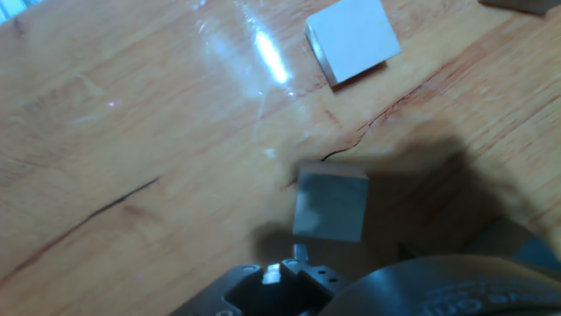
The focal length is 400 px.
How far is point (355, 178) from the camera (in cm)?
28.1
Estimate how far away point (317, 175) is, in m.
0.28
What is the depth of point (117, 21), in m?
0.32
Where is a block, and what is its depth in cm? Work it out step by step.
Pixel: (331, 196)
Opposite edges: (297, 198), (365, 204)
Apparent size = √((365 - 297)² + (204 - 198)²) = 68 px
Real size ≈ 4.9 cm
Depth = focal length × real size / apparent size = 400 × 4.9 / 68 = 28.8 cm
